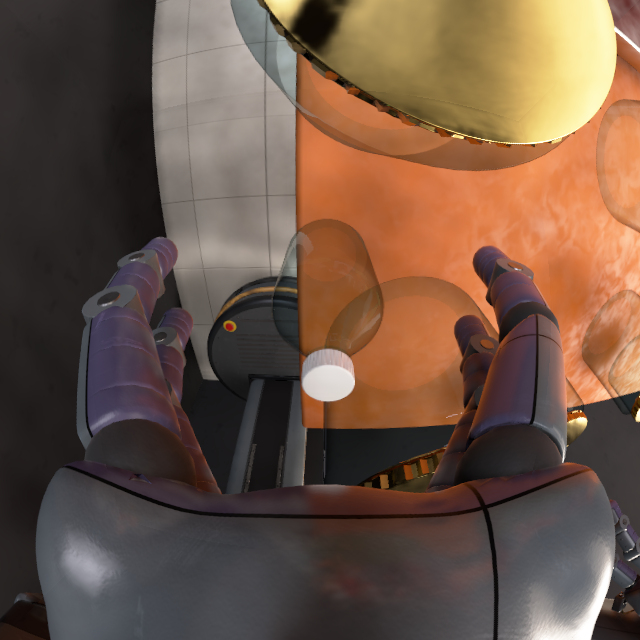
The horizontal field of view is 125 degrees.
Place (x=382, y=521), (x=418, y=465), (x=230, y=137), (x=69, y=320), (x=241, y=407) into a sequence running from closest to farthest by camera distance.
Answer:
(x=382, y=521) < (x=418, y=465) < (x=69, y=320) < (x=230, y=137) < (x=241, y=407)

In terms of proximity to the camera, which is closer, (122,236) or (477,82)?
(477,82)

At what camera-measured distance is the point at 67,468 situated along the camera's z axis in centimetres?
2.8

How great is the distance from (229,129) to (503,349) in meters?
1.125

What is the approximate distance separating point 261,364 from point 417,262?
88.3cm

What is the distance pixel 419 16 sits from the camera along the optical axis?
0.070 metres

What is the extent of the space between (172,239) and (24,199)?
2.423 ft

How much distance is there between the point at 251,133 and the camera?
2.898 feet

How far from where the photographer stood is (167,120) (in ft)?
2.719

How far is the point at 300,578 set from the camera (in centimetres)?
2.0

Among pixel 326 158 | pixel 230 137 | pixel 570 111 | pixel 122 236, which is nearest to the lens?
pixel 570 111

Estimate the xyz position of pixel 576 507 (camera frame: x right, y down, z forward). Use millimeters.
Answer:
(33, 24, 22)

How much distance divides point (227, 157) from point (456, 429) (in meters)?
1.119

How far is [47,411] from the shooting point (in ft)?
1.560

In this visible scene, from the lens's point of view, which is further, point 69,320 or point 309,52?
point 69,320

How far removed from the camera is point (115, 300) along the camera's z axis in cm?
7.7

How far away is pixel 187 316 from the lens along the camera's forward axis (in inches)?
6.29

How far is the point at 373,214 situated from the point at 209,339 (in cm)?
91.0

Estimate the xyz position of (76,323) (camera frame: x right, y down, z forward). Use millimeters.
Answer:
(-662, 10, 608)

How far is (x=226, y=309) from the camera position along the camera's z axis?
3.376 ft

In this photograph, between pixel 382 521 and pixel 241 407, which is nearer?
pixel 382 521

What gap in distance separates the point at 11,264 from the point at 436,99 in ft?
2.501

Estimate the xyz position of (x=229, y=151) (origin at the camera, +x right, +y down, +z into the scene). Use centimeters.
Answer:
(-33.0, -61.5, 91.8)
